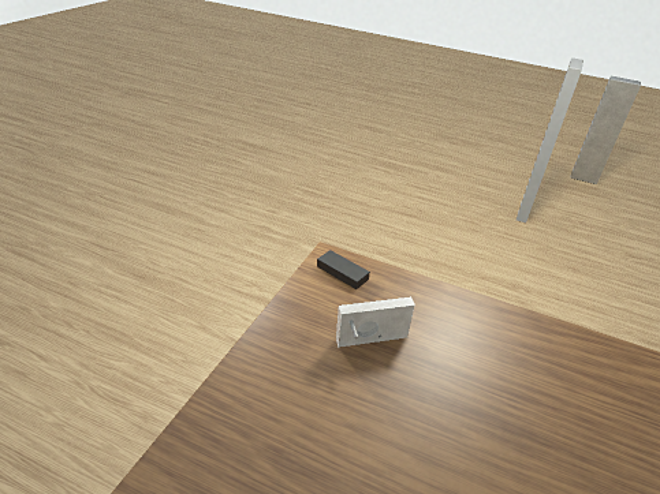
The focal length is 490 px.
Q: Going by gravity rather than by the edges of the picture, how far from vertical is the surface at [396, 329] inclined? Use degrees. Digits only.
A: 0
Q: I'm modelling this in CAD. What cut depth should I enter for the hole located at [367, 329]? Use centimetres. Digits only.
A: 1.5
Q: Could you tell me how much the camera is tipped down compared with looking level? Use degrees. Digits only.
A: 38
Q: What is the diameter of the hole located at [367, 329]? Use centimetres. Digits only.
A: 4.6
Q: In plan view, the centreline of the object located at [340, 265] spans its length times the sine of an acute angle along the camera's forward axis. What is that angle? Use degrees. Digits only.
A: 40
